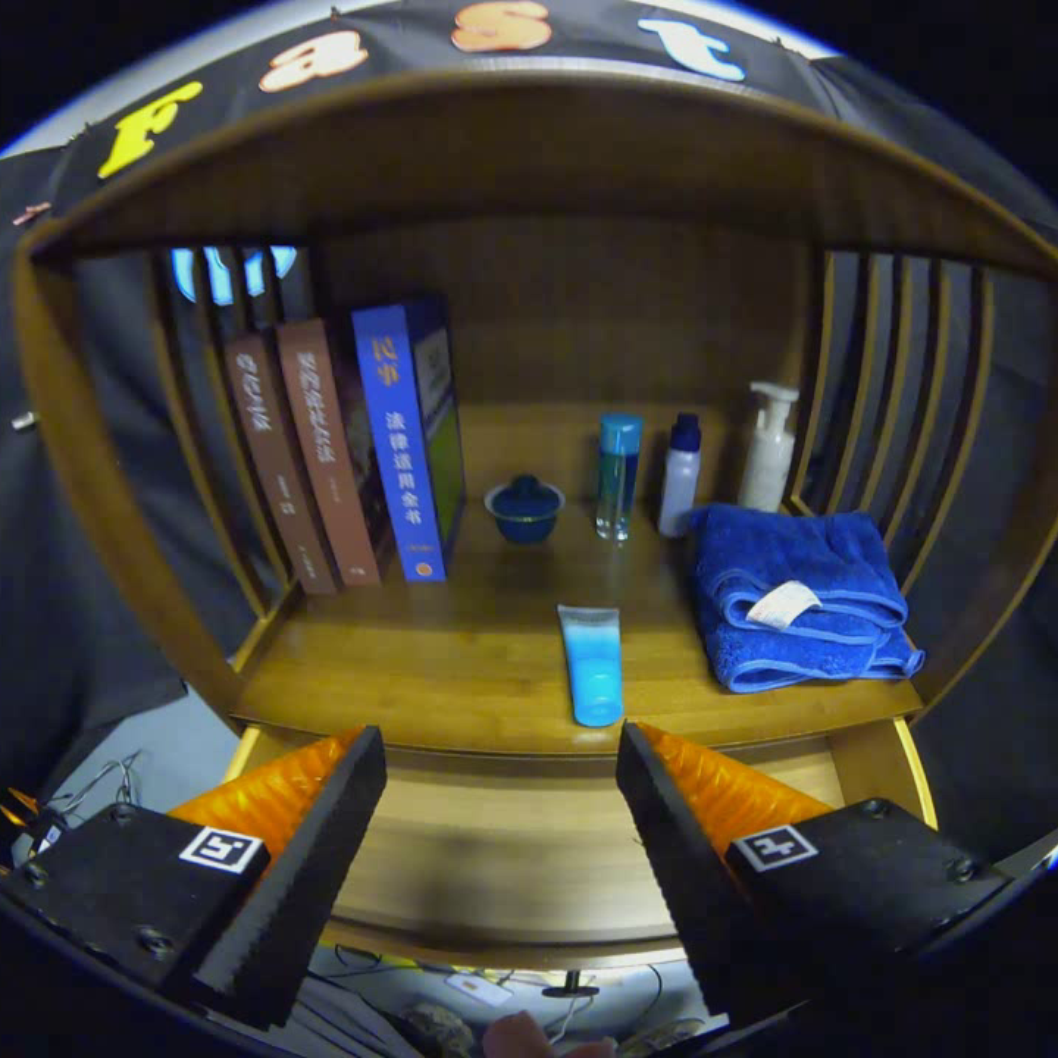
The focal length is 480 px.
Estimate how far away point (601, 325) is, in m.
0.41
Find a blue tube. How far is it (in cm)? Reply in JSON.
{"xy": [592, 664], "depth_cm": 32.7}
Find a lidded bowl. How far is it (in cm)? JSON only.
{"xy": [525, 507], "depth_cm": 44.8}
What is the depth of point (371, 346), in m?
0.29
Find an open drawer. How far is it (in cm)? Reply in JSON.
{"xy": [495, 867], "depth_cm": 29.2}
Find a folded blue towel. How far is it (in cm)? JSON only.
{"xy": [797, 595], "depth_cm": 29.6}
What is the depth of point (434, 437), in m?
0.38
